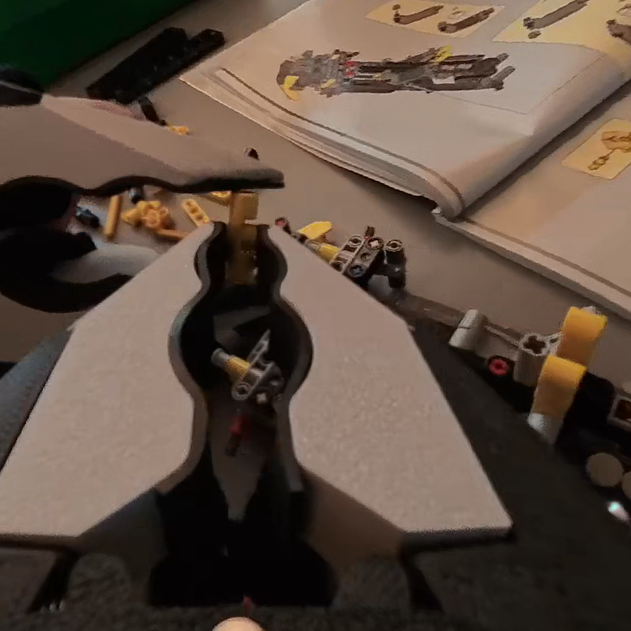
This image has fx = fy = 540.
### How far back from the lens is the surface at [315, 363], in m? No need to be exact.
Approximately 0.09 m.

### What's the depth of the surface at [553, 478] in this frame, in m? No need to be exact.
Somewhere near 0.08 m.

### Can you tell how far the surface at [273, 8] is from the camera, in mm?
Around 448 mm.

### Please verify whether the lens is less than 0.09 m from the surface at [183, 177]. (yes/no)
no

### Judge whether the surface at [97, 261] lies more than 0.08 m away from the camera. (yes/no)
yes

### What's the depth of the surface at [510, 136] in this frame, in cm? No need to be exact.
It's roughly 26 cm from the lens.

